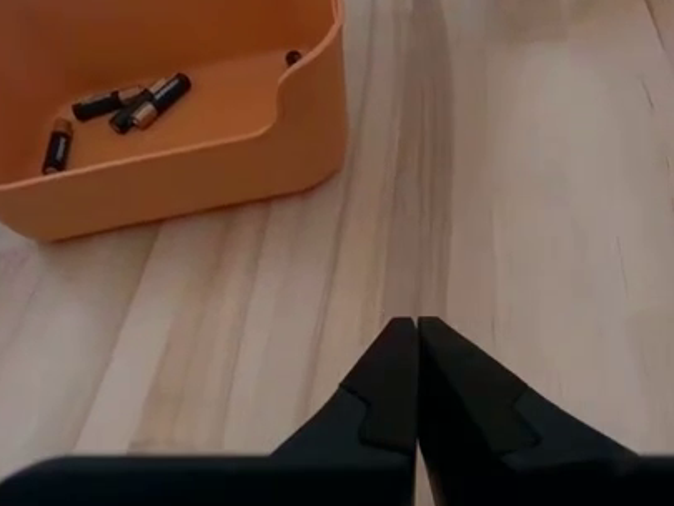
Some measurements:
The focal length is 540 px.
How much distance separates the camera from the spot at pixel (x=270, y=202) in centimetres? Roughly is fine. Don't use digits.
Twenty-seven centimetres.
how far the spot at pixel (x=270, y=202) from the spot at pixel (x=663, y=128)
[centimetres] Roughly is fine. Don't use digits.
Nineteen centimetres.
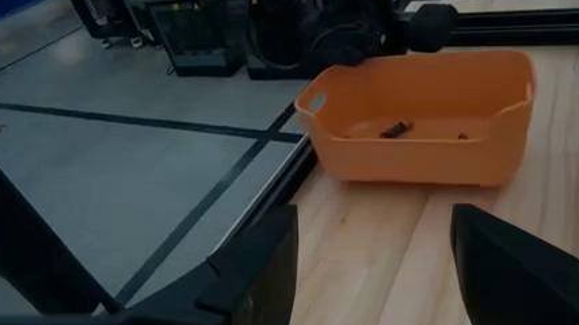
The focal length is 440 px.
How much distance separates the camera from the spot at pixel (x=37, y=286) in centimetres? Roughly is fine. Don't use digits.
One hundred eighteen centimetres.
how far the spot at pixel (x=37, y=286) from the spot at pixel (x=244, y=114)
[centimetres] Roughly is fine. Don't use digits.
One hundred forty-four centimetres.
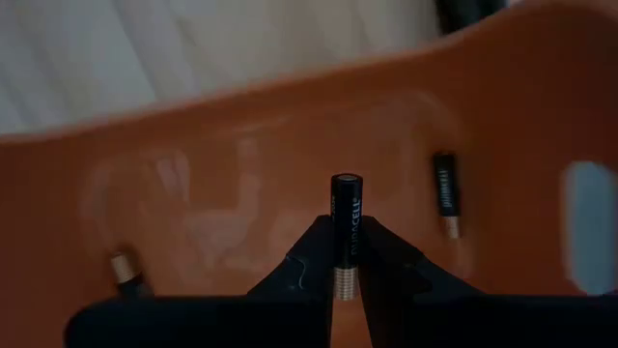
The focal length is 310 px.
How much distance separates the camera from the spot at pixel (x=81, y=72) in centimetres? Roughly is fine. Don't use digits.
Thirteen centimetres.
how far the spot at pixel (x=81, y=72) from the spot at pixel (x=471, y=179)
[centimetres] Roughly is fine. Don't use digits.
Eighteen centimetres.
